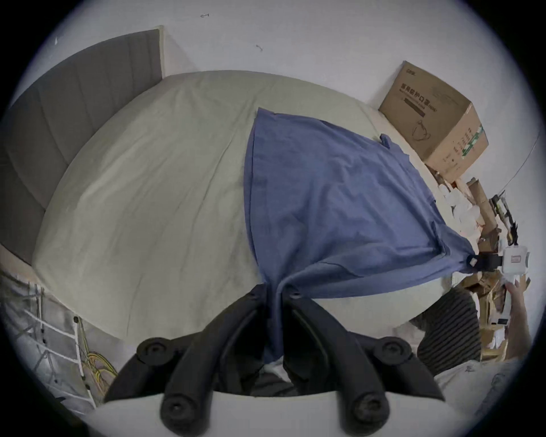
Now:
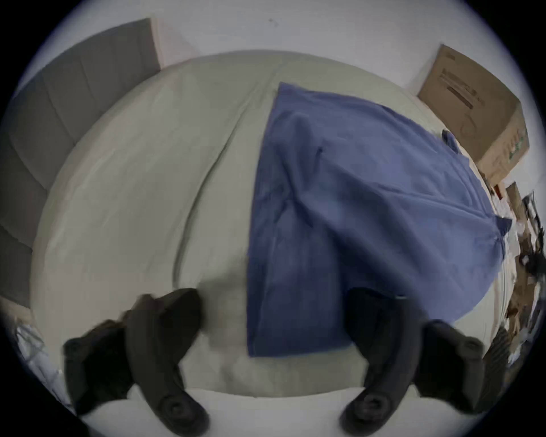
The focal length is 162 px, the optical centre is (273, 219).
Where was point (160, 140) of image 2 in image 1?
[197, 136]
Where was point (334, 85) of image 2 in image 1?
[296, 110]
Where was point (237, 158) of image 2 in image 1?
[240, 149]
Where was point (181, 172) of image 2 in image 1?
[214, 152]
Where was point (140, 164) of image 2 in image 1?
[187, 147]
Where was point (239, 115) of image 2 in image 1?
[239, 129]
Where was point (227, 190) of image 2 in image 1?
[237, 160]
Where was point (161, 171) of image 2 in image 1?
[203, 151]
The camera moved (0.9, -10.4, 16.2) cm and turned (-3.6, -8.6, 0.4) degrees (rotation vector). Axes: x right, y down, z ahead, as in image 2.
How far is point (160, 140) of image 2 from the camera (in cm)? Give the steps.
In image 1: (197, 136)
Lens distortion: too large to triangulate
Estimated depth ≈ 14.1 cm
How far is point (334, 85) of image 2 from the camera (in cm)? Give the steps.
In image 1: (296, 110)
Lens distortion: too large to triangulate
Estimated depth ≈ 23.8 cm
